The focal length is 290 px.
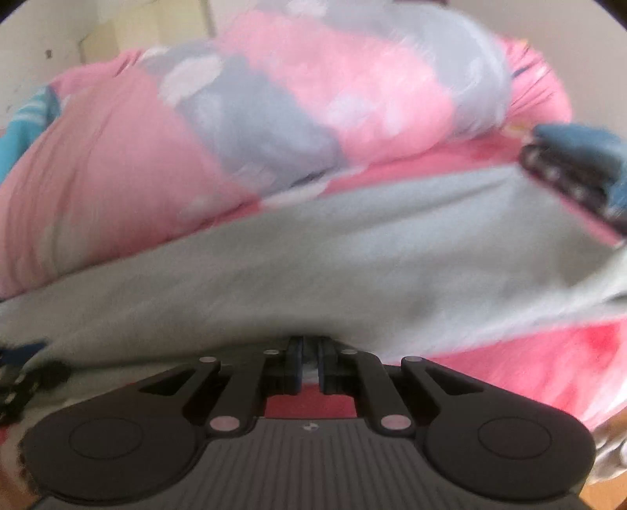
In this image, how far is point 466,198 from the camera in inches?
10.67

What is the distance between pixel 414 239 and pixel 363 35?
36.8 cm

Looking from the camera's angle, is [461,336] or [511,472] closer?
[511,472]

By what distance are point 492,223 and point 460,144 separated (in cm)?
30.2

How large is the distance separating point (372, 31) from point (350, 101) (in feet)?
0.543

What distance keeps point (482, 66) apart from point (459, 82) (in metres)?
0.074

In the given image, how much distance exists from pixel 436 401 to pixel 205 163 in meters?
0.362

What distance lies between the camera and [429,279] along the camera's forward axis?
186 millimetres

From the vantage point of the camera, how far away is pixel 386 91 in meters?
0.340

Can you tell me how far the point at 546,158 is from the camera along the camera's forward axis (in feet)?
0.938

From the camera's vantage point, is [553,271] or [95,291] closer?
[553,271]

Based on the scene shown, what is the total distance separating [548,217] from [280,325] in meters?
0.293

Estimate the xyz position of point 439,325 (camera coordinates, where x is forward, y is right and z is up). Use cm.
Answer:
(15.3, 7.5, -3.3)

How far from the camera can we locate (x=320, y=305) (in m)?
0.165

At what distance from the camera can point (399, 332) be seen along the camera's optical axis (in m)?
0.144

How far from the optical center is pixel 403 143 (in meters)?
0.397

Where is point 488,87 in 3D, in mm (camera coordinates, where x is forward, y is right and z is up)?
(362, 310, 312)

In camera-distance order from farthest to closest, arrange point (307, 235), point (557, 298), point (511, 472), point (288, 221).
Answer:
point (288, 221) → point (307, 235) → point (557, 298) → point (511, 472)

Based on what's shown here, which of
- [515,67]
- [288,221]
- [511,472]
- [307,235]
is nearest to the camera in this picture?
[511,472]

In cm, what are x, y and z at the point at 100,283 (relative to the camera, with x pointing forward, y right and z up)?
(27.5, -24.3, -1.8)

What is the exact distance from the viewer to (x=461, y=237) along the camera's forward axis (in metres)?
0.225

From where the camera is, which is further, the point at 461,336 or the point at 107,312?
the point at 107,312

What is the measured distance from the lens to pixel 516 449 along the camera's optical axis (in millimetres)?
41
